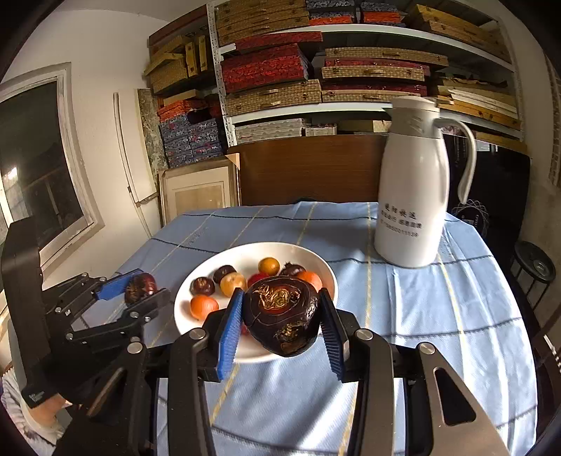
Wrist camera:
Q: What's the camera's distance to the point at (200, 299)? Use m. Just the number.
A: 0.290
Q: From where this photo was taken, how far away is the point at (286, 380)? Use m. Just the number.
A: 0.222
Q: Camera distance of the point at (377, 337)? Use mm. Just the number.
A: 75
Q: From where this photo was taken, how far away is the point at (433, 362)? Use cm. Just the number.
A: 5.5
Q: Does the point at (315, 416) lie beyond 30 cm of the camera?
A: No
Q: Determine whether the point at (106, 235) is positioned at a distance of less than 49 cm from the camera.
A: No
